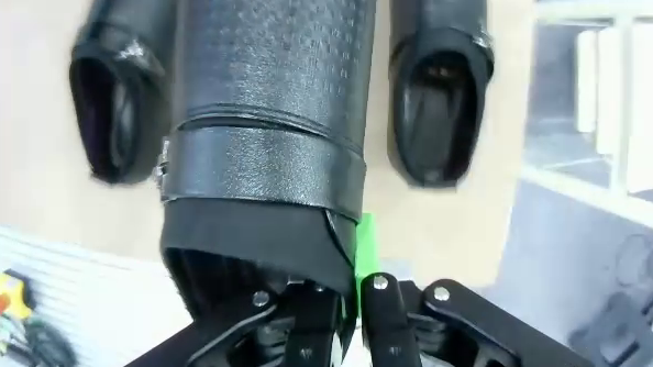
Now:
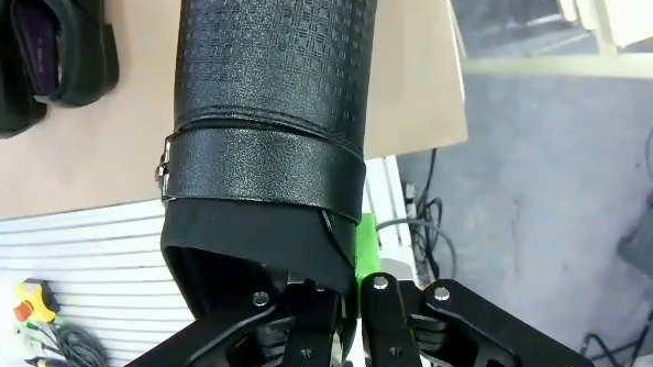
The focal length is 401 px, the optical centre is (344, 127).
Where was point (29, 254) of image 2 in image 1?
[14, 249]
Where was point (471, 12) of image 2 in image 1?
hidden
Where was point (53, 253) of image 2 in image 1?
[41, 257]
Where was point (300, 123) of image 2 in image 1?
moved
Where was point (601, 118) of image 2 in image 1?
[585, 220]
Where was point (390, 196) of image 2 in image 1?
hidden
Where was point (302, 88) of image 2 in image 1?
moved
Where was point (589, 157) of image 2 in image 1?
[564, 254]
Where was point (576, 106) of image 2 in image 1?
[564, 205]
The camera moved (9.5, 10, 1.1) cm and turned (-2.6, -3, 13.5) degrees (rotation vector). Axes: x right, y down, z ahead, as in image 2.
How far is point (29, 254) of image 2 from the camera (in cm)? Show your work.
Same point in image 1: (14, 249)
Lens distortion: too large to triangulate
Depth ≈ 62.4 cm
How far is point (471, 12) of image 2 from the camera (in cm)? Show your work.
Same point in image 1: hidden, so can't triangulate
Depth ≈ 119.0 cm
